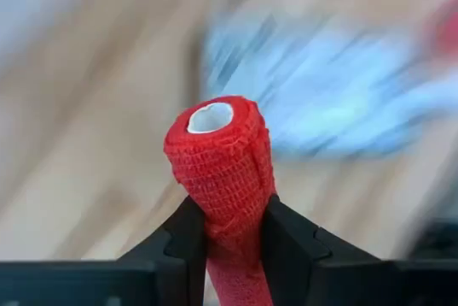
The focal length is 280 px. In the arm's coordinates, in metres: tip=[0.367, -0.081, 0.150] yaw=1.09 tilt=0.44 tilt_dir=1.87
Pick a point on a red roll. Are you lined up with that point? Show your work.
Red roll: pixel (222, 173)
Spot straight below the gripper: (165, 169)
Offset right in the image: about -0.015 m (measured parallel to the ground, though from here the point appears right of the landing spot)
Offset up in the image: about 0.016 m
Image right, in the arm's axes = (cos(yaw), sin(yaw)) = (cos(1.09), sin(1.09)) = (0.462, 0.887)
Image up, in the arm's axes = (-sin(yaw), cos(yaw)) = (-0.887, 0.462)
Move = offset right * image right + offset up * image up = -0.015 * (0.462, 0.887) + 0.016 * (-0.887, 0.462) = (-0.021, -0.006) m
Goal = tip + move = (0.367, -0.081) + (-0.021, -0.006) = (0.346, -0.087) m
Length of the move = sqrt((-0.021)^2 + (-0.006)^2) = 0.022 m
Lined up (within 0.02 m)? 0.022 >= 0.02, so no
